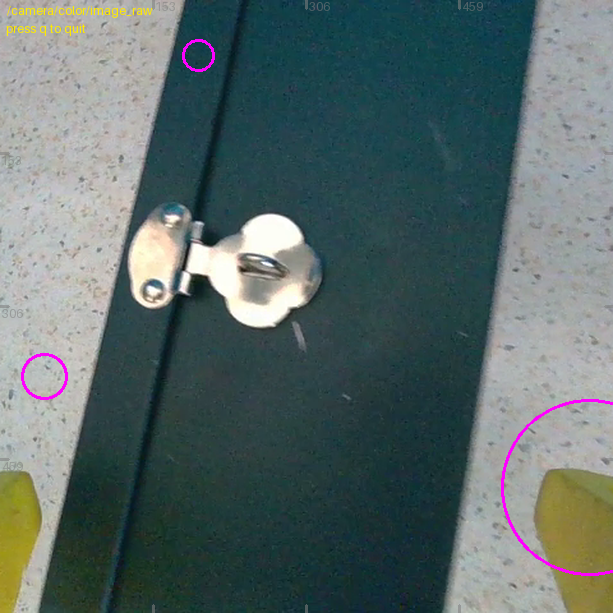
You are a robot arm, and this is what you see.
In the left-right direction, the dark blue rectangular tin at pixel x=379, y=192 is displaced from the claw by 1.8 cm right.
